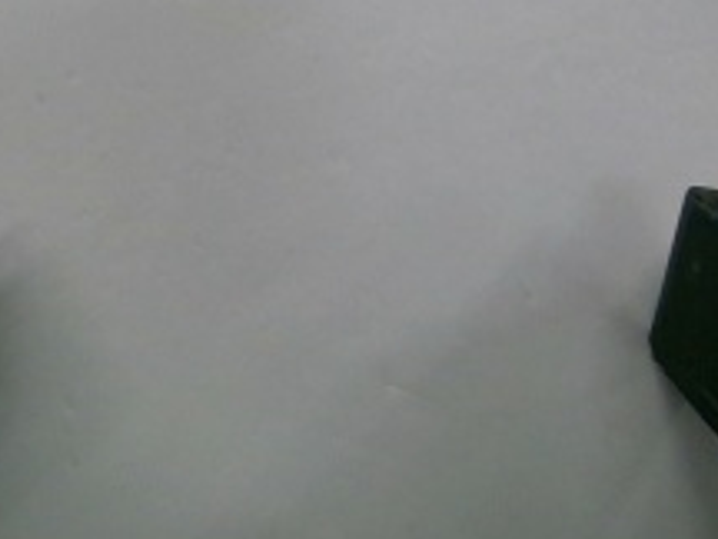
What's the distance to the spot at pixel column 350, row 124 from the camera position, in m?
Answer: 0.109 metres
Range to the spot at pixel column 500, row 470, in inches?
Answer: 3.8 inches
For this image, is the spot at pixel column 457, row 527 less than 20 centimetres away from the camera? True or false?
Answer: true
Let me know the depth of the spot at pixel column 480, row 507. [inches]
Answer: 3.7 inches
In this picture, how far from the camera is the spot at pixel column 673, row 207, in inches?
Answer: 4.4 inches
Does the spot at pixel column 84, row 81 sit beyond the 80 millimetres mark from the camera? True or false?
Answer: true
